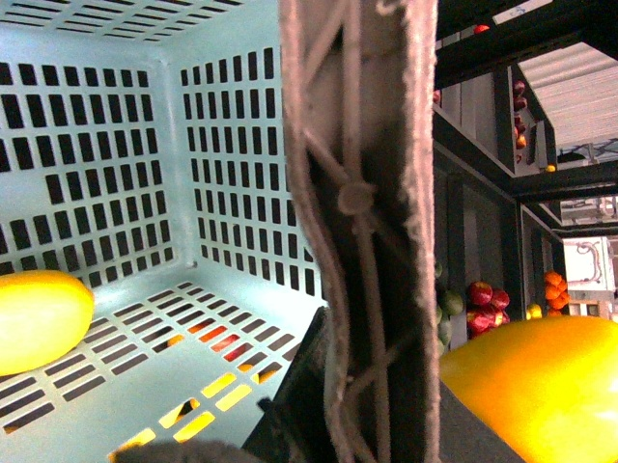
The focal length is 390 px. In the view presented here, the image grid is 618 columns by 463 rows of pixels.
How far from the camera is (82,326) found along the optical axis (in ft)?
0.823

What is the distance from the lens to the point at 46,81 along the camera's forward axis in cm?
25.0

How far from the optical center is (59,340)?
0.239 m

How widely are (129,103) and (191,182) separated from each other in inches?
3.05

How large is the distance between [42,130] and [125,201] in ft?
0.244

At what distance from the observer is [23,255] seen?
0.260 meters

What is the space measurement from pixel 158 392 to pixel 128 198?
0.156 m

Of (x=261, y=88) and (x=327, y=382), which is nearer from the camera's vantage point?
(x=327, y=382)

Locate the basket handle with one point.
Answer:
(362, 193)

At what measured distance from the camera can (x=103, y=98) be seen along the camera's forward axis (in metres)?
0.281

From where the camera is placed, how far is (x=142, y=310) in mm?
311

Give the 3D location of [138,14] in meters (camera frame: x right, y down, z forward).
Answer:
(-0.104, -0.135, 0.233)

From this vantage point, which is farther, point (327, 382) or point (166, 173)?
point (166, 173)

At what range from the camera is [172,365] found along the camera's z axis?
0.259 meters

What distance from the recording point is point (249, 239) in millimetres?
315

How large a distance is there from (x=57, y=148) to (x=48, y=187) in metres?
0.028

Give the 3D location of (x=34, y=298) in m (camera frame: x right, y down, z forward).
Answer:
(-0.162, 0.037, 0.225)

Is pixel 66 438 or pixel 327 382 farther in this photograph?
pixel 66 438
